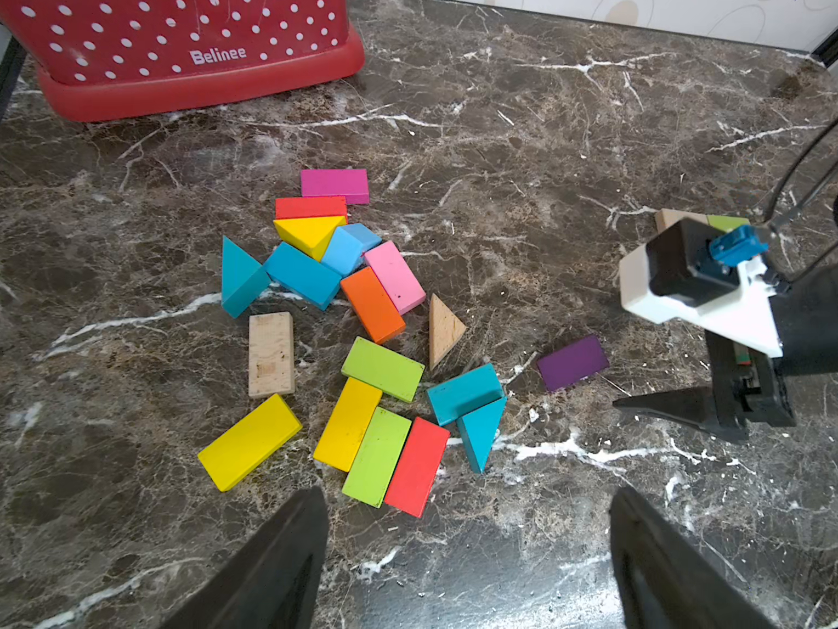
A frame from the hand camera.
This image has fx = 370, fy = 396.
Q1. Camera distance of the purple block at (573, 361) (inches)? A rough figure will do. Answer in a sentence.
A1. In this image, the depth of the purple block at (573, 361) is roughly 13 in.

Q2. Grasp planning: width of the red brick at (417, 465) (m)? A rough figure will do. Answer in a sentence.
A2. To grasp the red brick at (417, 465), the gripper must open about 0.03 m.

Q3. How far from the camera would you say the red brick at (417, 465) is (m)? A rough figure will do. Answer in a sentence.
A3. Looking through the camera, the red brick at (417, 465) is about 0.28 m away.

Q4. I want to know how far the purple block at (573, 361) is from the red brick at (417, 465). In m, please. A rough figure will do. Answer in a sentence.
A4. A straight line from the purple block at (573, 361) to the red brick at (417, 465) would be 0.16 m long.

